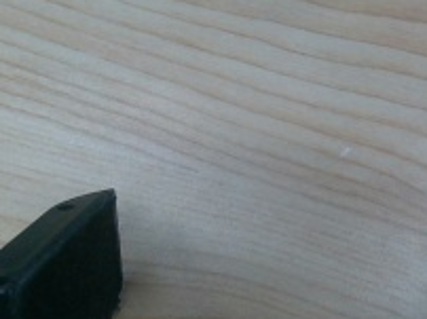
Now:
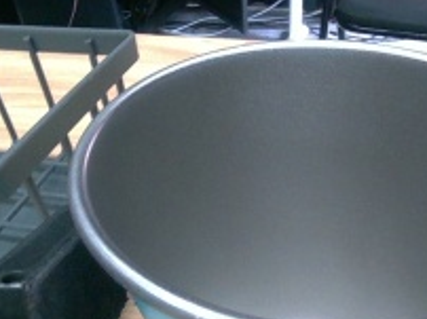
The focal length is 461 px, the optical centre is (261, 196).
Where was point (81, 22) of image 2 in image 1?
out of view
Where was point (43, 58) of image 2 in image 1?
out of view
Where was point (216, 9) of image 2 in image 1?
out of view
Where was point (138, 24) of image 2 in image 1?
out of view
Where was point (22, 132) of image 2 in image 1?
out of view
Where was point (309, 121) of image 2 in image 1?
out of view
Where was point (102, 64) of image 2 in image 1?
out of view
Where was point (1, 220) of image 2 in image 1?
out of view
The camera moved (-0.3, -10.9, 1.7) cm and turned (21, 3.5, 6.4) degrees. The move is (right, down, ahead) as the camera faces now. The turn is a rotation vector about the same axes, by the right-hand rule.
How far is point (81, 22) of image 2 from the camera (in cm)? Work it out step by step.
In image 1: out of view, so can't triangulate
Depth by eye ≈ 143.1 cm
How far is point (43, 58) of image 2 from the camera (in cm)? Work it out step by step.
In image 1: out of view, so can't triangulate
Depth by eye ≈ 40.7 cm
